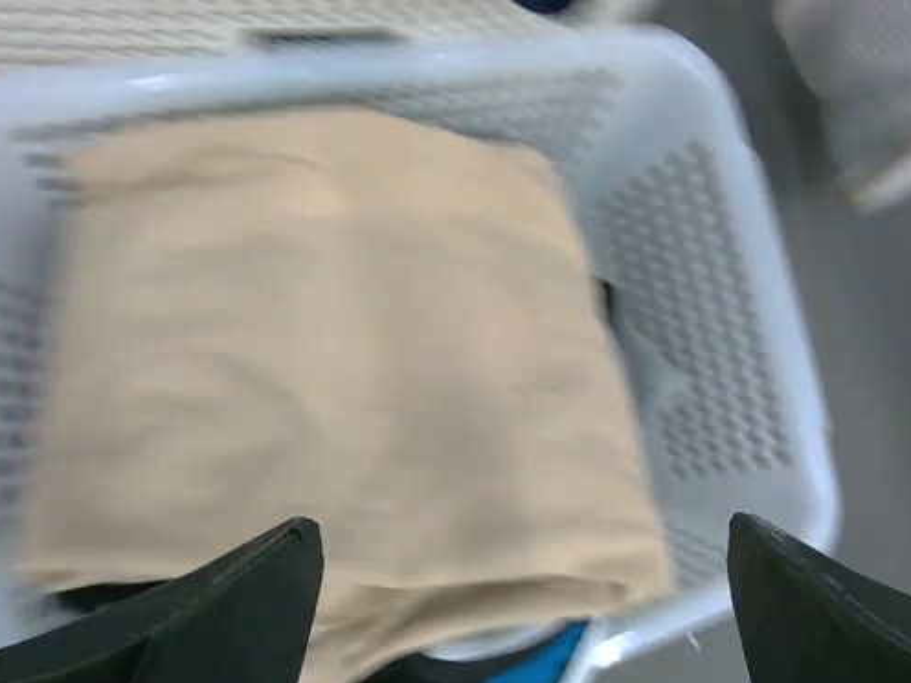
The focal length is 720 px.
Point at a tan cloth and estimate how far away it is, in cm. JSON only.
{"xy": [329, 320], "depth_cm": 27.4}
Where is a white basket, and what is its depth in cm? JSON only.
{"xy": [630, 109], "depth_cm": 35.5}
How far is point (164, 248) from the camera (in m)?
0.26
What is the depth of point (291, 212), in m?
0.28
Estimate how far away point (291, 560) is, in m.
0.13
